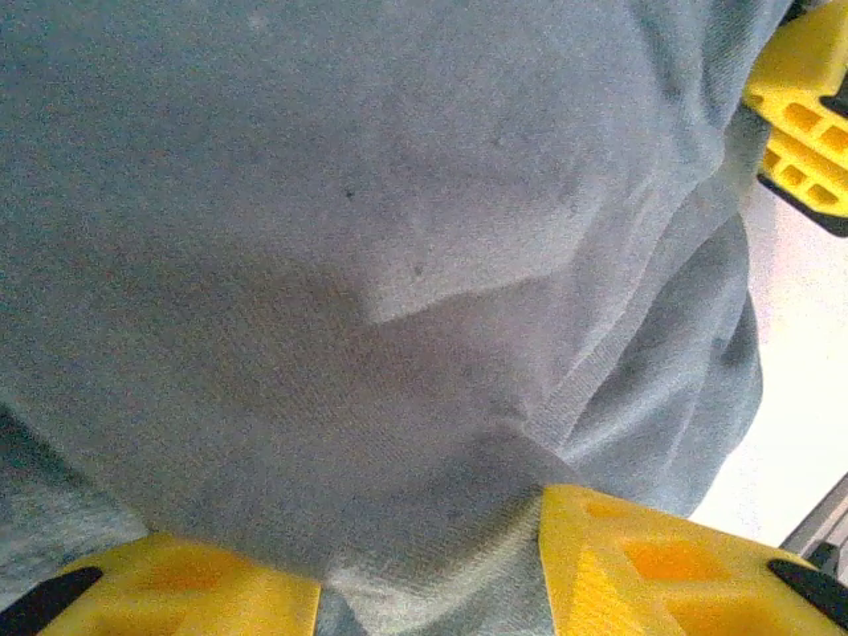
Query: With 0.93 centimeters more along my pointing direction, would I still be short of the fabric near <366, 272>? Write 1 for yes and 0 for no.
Result: 1
Query: hand lined up w/ the fabric near <366, 272> to within 2 centimeters? Write 1 for yes and 0 for no.
Result: 0
